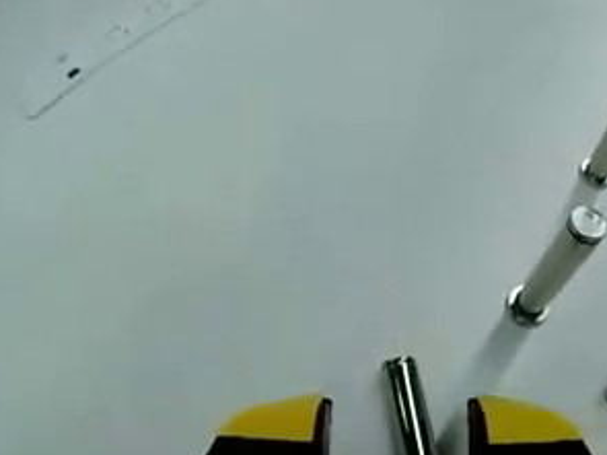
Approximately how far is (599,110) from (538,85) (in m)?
0.040

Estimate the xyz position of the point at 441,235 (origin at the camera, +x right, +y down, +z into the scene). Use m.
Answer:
(0.055, 0.004, 0.169)

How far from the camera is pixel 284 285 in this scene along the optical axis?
0.544ft

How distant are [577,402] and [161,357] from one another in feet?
0.502

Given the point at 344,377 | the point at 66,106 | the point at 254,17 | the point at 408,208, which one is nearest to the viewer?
the point at 344,377

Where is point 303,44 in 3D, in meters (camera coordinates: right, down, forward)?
(-0.004, -0.113, 0.255)

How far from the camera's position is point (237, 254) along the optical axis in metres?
0.176

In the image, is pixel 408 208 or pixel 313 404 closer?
pixel 313 404

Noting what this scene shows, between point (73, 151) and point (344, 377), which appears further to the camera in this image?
point (73, 151)

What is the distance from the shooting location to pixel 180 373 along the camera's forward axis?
0.495 ft

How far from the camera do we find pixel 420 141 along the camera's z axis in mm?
198

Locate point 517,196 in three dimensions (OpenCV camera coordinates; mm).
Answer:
(94, -13, 174)

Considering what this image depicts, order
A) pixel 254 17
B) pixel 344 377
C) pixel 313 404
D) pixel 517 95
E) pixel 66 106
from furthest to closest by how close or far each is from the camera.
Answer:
1. pixel 254 17
2. pixel 66 106
3. pixel 517 95
4. pixel 344 377
5. pixel 313 404

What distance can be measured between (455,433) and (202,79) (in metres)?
0.225

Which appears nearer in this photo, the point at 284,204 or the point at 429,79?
the point at 284,204

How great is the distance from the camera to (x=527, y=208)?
17.0 centimetres

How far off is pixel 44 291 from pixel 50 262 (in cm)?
1.5

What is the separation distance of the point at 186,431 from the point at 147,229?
0.090 m

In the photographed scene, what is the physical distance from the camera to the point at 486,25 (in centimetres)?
25.3

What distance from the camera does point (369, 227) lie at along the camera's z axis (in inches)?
6.90

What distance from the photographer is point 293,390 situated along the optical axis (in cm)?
14.3

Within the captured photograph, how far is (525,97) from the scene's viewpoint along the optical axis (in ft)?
0.687

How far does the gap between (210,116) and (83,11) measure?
24.8 cm
